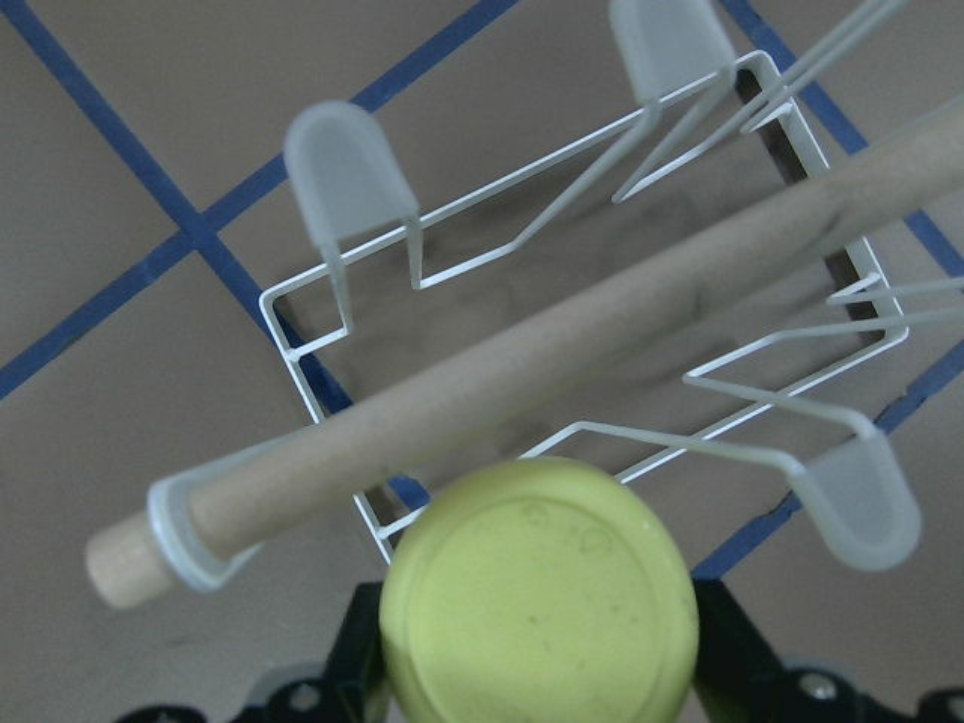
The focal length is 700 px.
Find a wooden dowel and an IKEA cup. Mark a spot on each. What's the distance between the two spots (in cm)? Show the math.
Wooden dowel: pixel (603, 309), depth ≈ 11.1 cm
IKEA cup: pixel (538, 595), depth ≈ 13.1 cm
Offset in the image plane ≈ 5.3 cm
Depth offset = 13.1 − 11.1 = 2.0 cm
Total distance = √(offset in the image plane² + depth offset²) = √(5.3² + 2.0²) = 5.7 cm
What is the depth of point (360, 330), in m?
0.279
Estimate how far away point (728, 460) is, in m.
0.287
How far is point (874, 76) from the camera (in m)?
0.291
